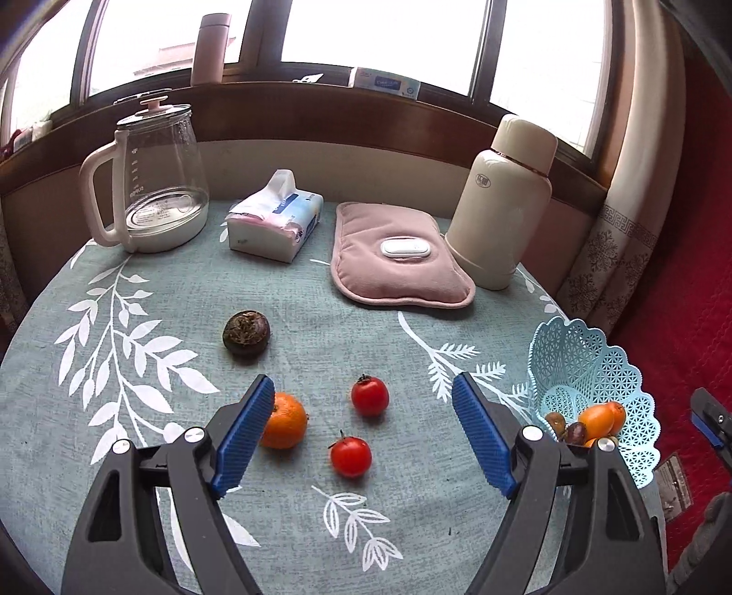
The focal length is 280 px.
The table seen at <320, 527> appears at a camera distance of 0.134m.
The blue basket seen at <590, 361> has a depth from the camera of 0.260m.
The camera depth at the dark wrinkled fruit seen at <246, 333> is 0.218m.
